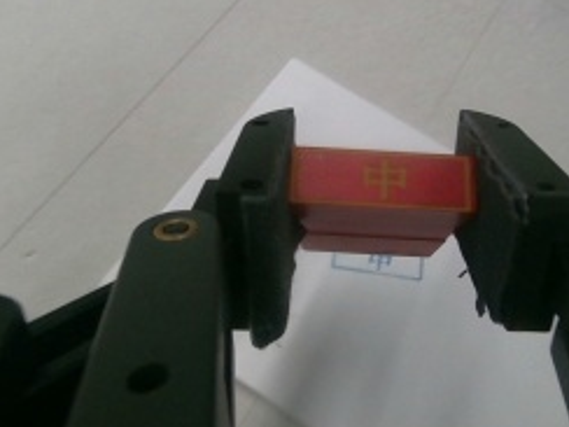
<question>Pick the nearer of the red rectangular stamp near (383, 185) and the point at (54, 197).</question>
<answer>red rectangular stamp near (383, 185)</answer>
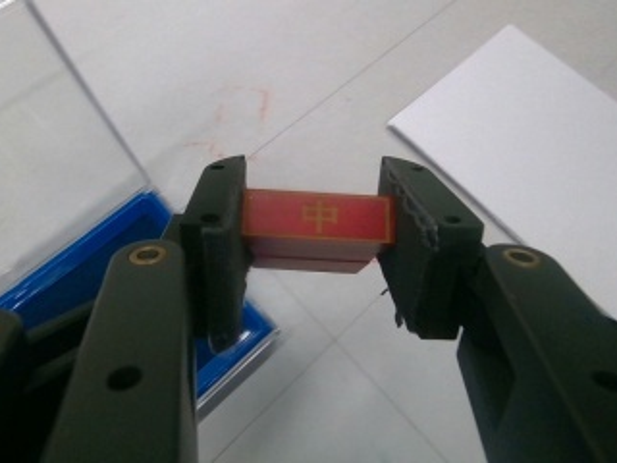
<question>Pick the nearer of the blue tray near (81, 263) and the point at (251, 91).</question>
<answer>blue tray near (81, 263)</answer>
